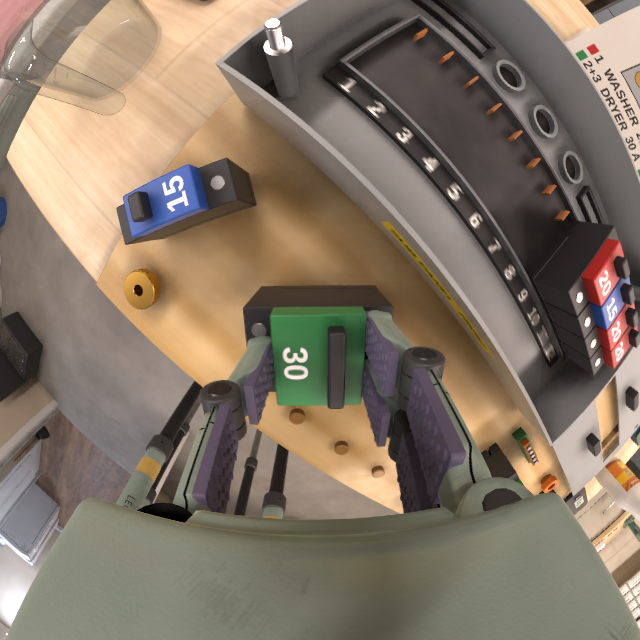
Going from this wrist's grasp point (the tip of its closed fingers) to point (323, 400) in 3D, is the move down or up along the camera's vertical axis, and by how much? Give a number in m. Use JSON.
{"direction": "down", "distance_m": 0.019}

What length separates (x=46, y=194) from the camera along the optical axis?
0.574ft

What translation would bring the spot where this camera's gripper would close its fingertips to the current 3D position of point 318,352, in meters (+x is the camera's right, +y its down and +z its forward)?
(0.000, -0.007, 0.004)

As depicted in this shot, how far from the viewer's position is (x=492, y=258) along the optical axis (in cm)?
18.0

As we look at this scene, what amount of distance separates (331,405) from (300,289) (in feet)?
0.25

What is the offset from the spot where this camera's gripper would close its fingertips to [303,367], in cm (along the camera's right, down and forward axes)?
(-0.7, 0.0, 0.6)

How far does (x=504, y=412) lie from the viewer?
241 millimetres

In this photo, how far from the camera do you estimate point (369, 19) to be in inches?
4.86

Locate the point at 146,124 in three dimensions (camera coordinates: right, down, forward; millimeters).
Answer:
(-144, -162, 165)

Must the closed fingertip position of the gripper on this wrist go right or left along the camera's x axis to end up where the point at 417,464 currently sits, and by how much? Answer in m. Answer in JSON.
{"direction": "right", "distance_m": 0.030}

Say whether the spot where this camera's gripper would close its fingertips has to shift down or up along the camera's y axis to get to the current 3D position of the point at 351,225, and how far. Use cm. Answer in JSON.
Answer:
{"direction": "up", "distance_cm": 8.7}

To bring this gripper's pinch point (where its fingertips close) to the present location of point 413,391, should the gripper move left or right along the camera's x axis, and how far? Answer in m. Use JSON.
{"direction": "right", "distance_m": 0.028}

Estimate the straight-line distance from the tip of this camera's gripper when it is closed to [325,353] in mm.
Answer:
9

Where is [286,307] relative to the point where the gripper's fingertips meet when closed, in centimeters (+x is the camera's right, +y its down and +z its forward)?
(-1.6, -2.9, 0.9)

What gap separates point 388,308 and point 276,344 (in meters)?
0.06

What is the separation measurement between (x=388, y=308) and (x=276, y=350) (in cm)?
5.9

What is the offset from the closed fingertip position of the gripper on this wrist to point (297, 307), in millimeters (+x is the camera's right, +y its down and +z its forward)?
(-10, -29, 8)

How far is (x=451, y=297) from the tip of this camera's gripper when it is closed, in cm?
9.1

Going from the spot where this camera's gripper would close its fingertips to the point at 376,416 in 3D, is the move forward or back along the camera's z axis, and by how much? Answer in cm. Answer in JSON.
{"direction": "back", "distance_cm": 1.9}

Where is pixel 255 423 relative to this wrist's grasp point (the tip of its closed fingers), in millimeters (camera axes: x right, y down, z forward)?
(-24, 17, -26)
